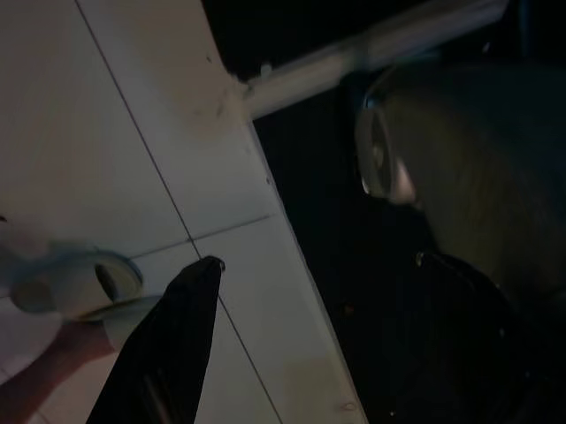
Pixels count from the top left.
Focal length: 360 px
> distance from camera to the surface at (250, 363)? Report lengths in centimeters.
About 80.8 cm.
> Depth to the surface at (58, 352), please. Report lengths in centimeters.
Depth: 61.4 cm.
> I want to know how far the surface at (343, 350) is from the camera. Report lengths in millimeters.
Somewhere near 811 mm.
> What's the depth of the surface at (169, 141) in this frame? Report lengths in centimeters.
Estimated at 60.8 cm.
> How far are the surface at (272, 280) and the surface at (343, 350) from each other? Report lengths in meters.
I'd say 0.252 m.
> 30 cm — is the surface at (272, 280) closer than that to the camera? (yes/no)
no
